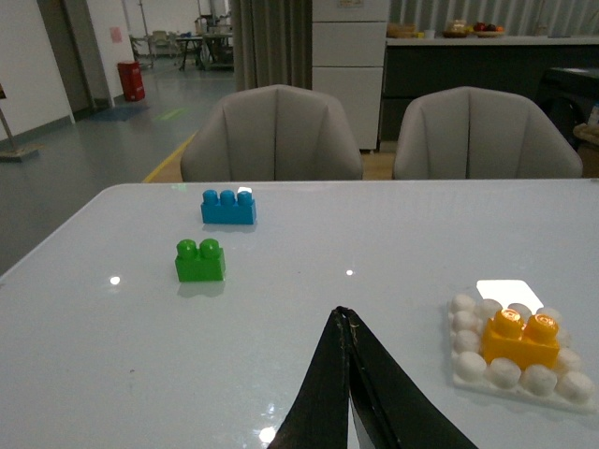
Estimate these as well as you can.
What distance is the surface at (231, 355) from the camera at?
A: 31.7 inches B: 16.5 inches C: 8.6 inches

B: 16.5 inches

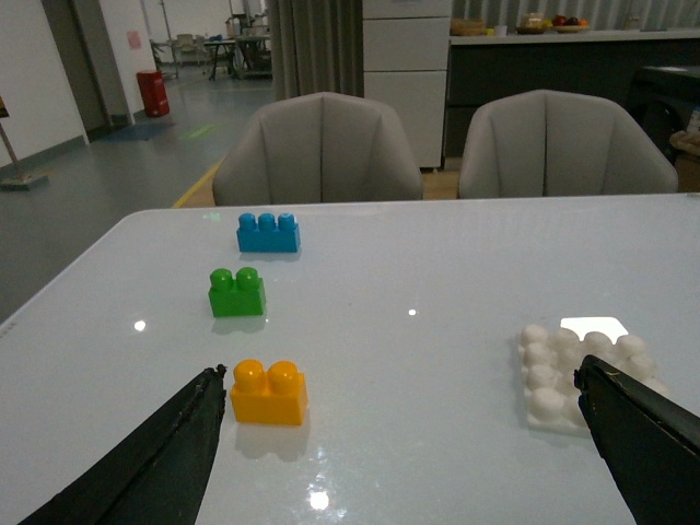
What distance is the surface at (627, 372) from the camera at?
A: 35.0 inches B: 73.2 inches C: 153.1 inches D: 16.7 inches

D: 16.7 inches

